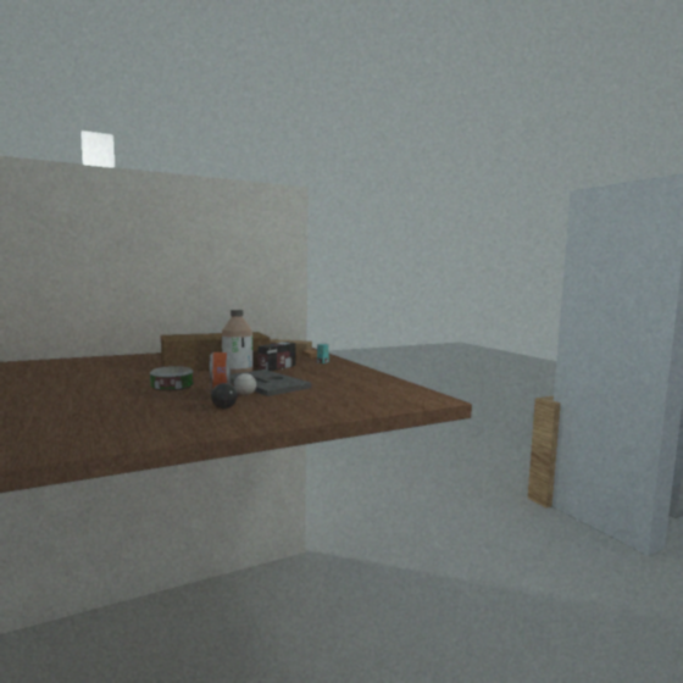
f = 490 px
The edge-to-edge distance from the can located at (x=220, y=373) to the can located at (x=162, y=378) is 0.058 m.
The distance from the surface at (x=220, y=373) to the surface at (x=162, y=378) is 0.150 m.
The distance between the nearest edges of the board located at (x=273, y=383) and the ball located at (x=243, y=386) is 0.010 m.
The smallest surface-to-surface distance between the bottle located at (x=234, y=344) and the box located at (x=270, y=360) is 0.016 m.
